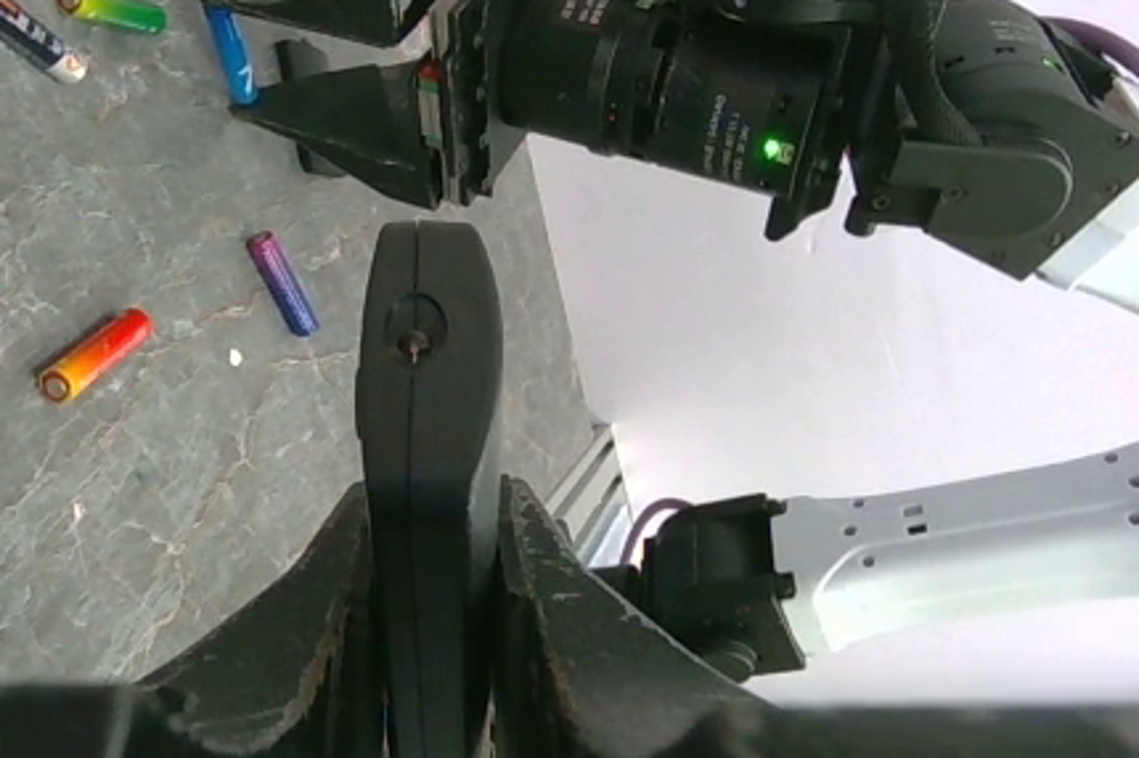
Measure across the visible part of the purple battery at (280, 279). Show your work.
True size ≈ 4.3 cm
Opposite edges: (256, 235), (309, 333)
Apparent size = √((309 - 256)² + (333 - 235)²) = 111 px
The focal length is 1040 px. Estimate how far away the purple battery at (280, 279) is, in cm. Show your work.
Distance = focal length × true size / apparent size = 1040 × 4.3 / 111 = 40.3 cm
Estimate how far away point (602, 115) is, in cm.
34.0
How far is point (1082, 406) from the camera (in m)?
0.75
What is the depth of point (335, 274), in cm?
44.9
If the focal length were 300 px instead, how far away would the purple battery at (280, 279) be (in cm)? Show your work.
Distance = focal length × true size / apparent size = 300 × 4.3 / 111 = 11.6 cm
